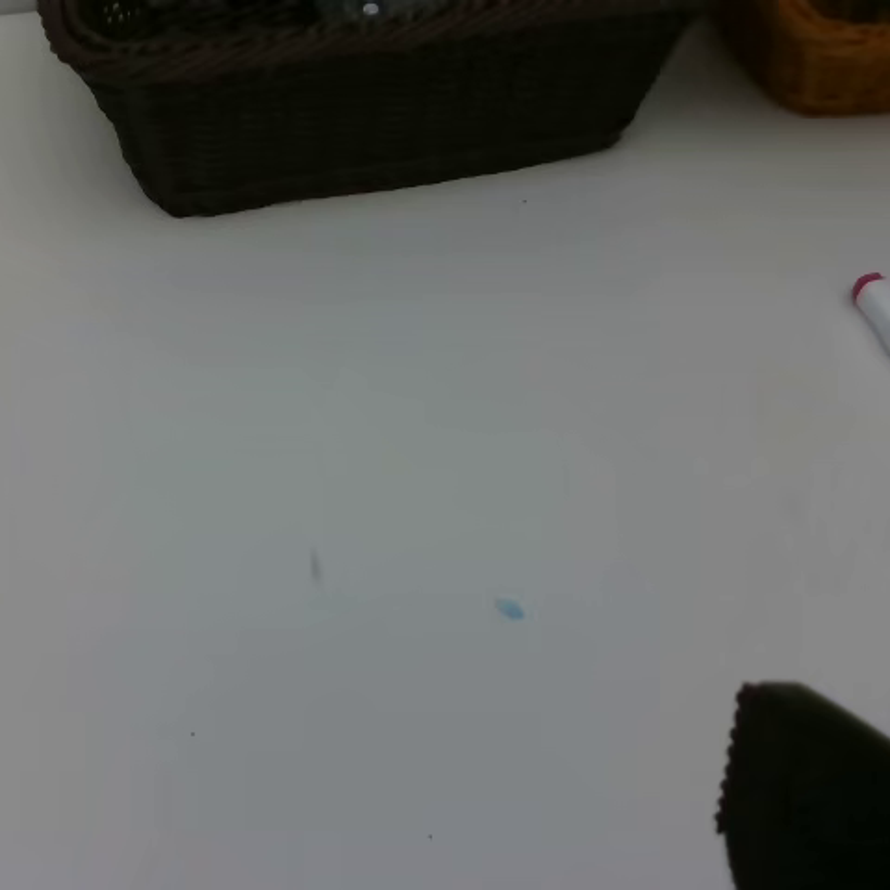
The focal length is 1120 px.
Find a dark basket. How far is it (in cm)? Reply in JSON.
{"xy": [358, 112], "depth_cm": 45.5}
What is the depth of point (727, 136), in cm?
55.6
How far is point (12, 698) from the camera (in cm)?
36.4
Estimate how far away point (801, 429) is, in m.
0.435
